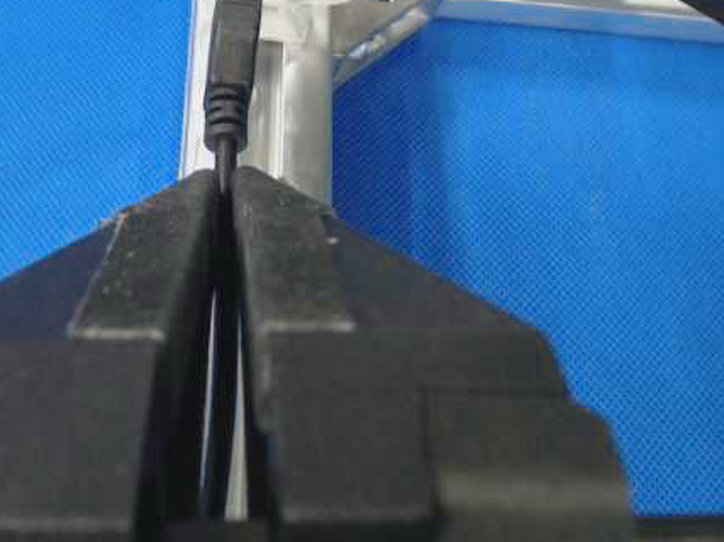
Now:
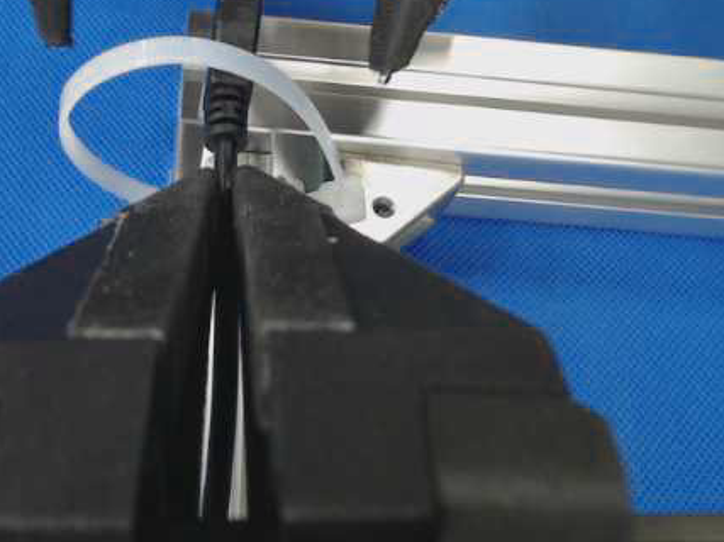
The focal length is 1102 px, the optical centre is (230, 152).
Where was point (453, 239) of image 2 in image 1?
[447, 38]
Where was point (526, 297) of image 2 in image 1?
[512, 87]
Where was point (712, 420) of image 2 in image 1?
[675, 191]
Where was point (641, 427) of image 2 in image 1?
[612, 196]
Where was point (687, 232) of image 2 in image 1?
[658, 34]
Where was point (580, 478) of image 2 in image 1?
on the gripper
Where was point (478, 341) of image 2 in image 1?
on the gripper
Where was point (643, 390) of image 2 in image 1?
[614, 166]
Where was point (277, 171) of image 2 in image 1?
out of view
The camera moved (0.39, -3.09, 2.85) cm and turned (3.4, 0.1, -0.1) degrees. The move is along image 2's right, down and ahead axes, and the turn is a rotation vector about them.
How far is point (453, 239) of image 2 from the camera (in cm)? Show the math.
Same point in image 1: (447, 38)
Lens distortion: small
With the camera's turn undone = (447, 38) rotated by (-3.4, -0.1, 0.1) degrees = (444, 104)
Shift in y = 104 − 239 = -135 px
Pixels from centre = 104 − 152 = -48 px
Depth = (focal length × move down − pixels from centre × move ahead) ÷ shift = (1102 × (-3.09) − (-48) × 2.85) ÷ (-135) = (-3405.18 − (-136.8)) ÷ (-135) = -3268.38 ÷ (-135) = 24.2 cm
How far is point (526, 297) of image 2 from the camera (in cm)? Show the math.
Same point in image 1: (512, 87)
Lens distortion: small
With the camera's turn undone = (512, 87) rotated by (-3.4, -0.1, 0.1) degrees = (510, 153)
Shift in y = 153 − 297 = -144 px
Pixels from centre = 153 − 152 = 1 px
Depth = (focal length × move down − pixels from centre × move ahead) ÷ shift = (1102 × (-3.09) − 1 × 2.85) ÷ (-144) = (-3405.18 − 2.85) ÷ (-144) = -3408.03 ÷ (-144) = 23.7 cm
